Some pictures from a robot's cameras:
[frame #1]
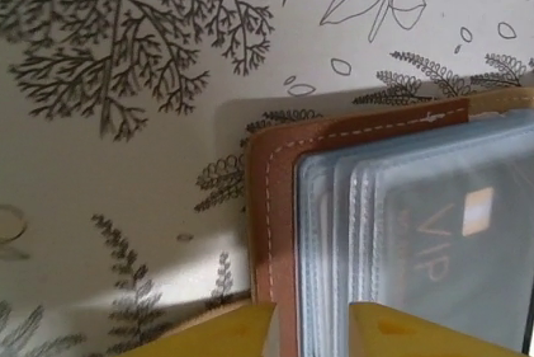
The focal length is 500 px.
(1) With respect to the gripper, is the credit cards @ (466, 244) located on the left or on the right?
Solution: right
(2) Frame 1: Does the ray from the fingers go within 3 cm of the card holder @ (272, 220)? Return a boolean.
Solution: true
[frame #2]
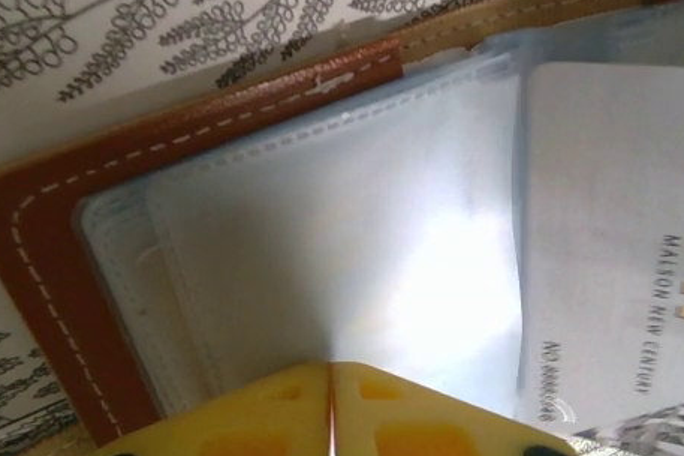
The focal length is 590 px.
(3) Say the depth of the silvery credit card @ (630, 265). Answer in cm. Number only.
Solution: 8.9
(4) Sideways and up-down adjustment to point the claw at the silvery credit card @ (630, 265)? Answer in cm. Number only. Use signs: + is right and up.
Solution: (+4.6, +2.0)
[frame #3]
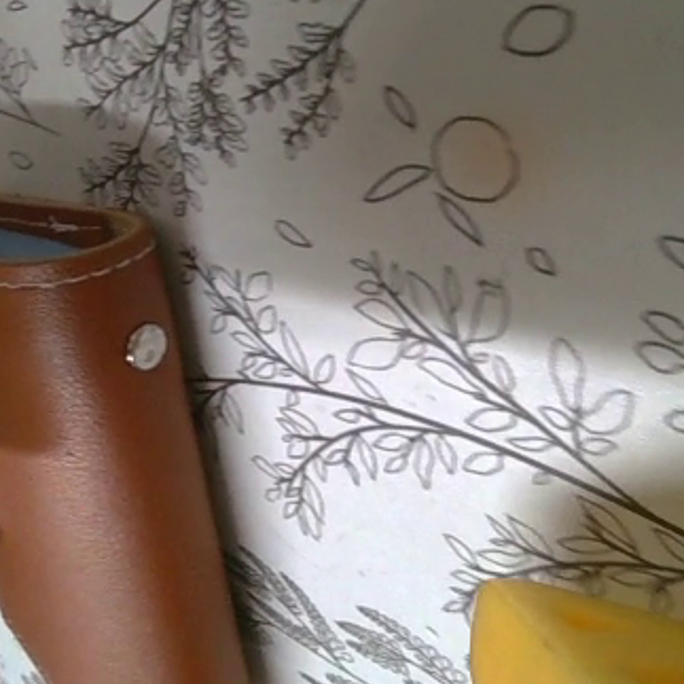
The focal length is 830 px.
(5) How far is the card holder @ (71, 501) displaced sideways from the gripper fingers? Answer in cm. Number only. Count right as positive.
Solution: -2.4
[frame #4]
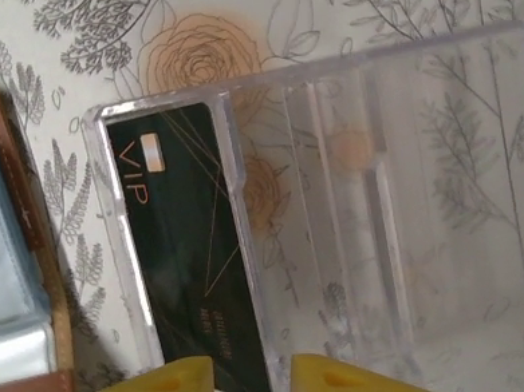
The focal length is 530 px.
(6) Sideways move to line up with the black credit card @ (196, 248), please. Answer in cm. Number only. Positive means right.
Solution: -1.5
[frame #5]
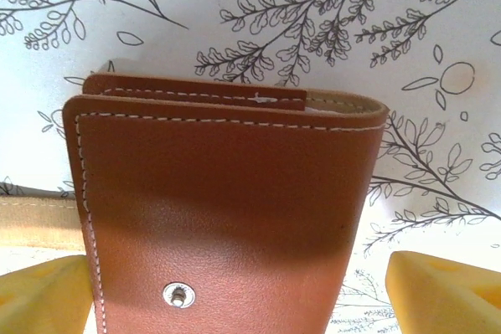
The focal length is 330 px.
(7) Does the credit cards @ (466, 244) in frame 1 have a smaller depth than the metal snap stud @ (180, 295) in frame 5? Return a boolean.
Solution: false
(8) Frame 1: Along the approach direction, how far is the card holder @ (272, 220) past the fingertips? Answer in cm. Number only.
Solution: 1.6
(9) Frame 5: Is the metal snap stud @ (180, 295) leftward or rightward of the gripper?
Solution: left
